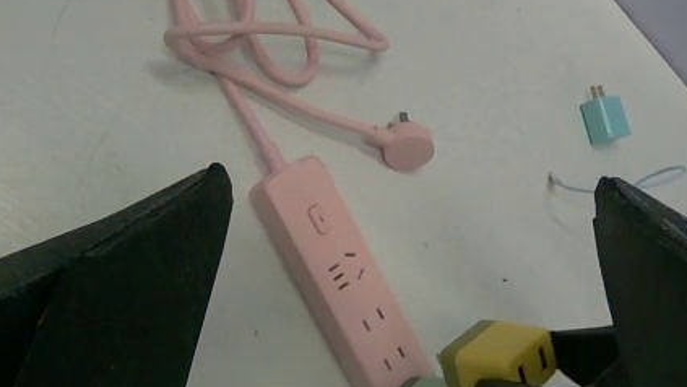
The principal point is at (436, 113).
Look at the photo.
Prompt: Give the yellow plug's location relative to the fingertip point as (x, y, z) in inches; axes follow the camera with x right, y up, z backward.
Response: (1.4, -3.8, -6.3)

Prompt: hey, could you tell me where the pink power strip is compared to the gripper's fingertips? i'd like x, y, z in inches, with the camera's axes being x right, y up, z backward.
Response: (-2.8, -1.9, -9.3)

